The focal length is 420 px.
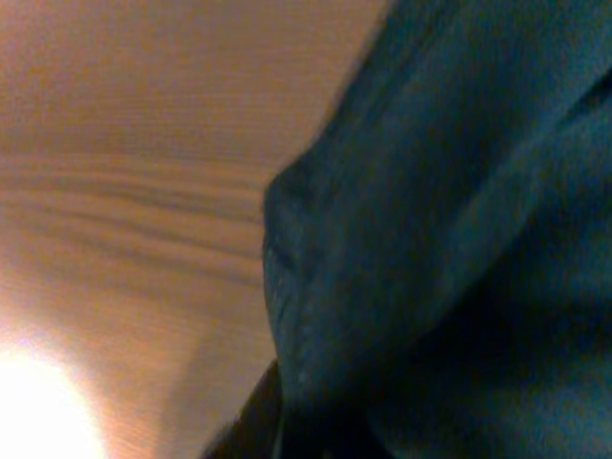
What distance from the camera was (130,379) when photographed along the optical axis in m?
0.158

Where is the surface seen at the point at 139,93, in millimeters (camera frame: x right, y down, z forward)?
(-64, -52, 156)

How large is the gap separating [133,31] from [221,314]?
11.4 centimetres

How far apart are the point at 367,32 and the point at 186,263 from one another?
97 millimetres

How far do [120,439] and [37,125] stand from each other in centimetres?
13.8

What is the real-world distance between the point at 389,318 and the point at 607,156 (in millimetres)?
67

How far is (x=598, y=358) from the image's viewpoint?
10.2cm

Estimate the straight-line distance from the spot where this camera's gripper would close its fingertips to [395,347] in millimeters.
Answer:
37

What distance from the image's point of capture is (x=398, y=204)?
0.394 ft

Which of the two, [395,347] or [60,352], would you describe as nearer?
[395,347]

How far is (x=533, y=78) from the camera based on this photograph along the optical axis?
0.345 feet

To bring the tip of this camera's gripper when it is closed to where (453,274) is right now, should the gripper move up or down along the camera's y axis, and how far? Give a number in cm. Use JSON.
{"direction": "up", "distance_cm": 2.2}

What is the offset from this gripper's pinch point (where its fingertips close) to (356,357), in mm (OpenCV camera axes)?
(17, 3, 28)

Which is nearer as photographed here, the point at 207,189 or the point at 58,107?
the point at 207,189

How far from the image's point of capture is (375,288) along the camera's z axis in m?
0.122

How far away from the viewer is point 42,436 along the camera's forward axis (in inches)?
7.04

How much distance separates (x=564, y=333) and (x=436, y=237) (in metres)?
0.039

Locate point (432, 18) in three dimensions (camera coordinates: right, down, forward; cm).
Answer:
(3.5, -5.8, 11.4)

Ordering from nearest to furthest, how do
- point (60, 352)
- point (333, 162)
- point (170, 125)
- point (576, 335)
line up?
point (576, 335), point (333, 162), point (170, 125), point (60, 352)

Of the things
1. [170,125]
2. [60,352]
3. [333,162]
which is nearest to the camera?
[333,162]

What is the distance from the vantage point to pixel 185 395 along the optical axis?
0.485 ft

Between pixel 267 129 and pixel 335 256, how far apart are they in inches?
1.86

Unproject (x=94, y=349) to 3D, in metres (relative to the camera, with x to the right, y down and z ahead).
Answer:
(-0.086, 0.049, 0.166)

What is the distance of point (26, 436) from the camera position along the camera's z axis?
0.183 m

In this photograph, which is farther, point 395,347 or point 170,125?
point 170,125

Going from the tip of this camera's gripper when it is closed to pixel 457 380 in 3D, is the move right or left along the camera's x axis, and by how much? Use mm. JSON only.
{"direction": "right", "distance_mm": 44}

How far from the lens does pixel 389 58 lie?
4.69 inches
